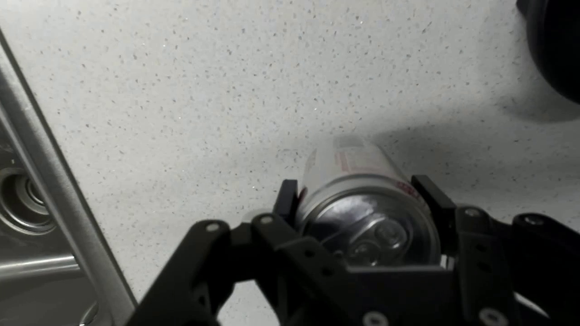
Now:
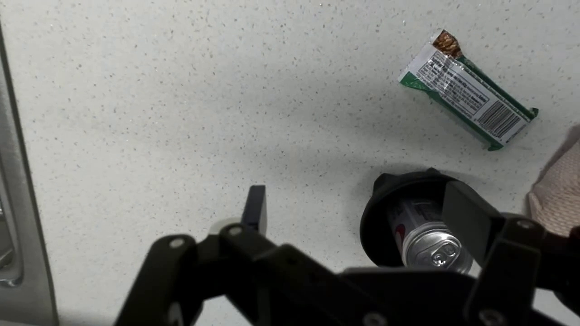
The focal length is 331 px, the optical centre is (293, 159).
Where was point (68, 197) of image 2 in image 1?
[125, 200]
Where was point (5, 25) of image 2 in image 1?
out of view
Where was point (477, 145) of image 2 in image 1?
out of view
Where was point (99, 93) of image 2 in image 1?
[110, 41]
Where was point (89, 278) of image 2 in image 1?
hidden
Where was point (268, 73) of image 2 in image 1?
out of view
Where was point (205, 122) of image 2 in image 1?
[243, 20]
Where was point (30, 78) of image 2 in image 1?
[36, 57]
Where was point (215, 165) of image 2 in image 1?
[275, 81]
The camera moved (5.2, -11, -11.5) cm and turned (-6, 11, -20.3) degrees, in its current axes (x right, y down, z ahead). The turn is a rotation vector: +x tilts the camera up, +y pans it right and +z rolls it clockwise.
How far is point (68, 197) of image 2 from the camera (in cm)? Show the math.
Match in image 1: (125, 200)
Lens distortion: small
Without the rotation = (125, 200) rotated by (6, -11, 20.3) degrees = (38, 88)
Disparity in y = 88 - 197 = -109 px
Pixels from centre = 88 - 159 = -71 px
Depth = (focal length × move down - pixels from centre × move ahead) / disparity = (331 × (-11) - (-71) × (-11.5)) / (-109) = (-3641 - 816.5) / (-109) = -4457.5 / (-109) = 40.9 cm
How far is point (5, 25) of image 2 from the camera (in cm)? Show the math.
Match in image 1: out of view, so can't triangulate
Estimated depth ≈ 31.9 cm
